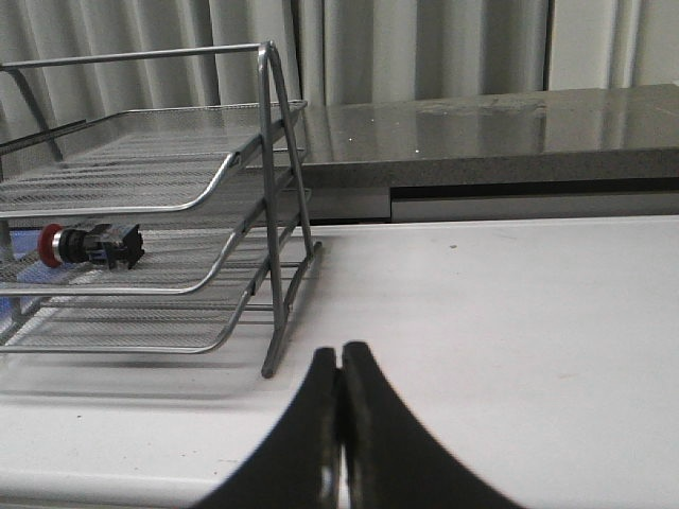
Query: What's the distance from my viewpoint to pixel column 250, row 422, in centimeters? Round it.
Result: ~40cm
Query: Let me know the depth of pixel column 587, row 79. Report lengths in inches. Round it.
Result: ~44in
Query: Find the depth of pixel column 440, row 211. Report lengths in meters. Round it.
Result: ~0.74m
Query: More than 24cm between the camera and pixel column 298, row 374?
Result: yes
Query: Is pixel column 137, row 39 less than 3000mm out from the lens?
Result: yes
